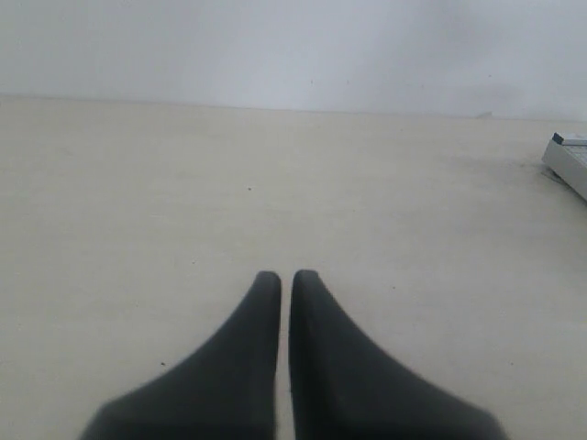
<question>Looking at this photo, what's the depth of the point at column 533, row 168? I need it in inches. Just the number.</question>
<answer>23.3</answer>
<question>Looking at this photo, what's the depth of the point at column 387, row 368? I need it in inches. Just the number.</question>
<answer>2.8</answer>
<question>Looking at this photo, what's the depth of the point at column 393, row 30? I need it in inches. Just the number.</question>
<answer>25.4</answer>
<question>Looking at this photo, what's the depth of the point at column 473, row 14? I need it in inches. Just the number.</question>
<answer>25.1</answer>
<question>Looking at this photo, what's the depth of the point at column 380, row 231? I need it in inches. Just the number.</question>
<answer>17.7</answer>
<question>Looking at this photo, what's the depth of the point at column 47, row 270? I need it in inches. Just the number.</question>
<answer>14.7</answer>
